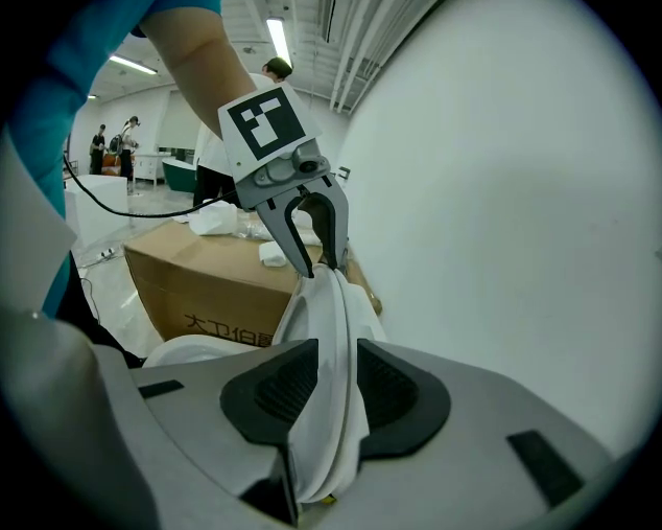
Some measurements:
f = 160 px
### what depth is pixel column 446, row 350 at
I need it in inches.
8.8 in

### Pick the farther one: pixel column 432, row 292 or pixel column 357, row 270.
Pixel column 357, row 270

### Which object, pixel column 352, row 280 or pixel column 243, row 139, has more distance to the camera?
Pixel column 352, row 280

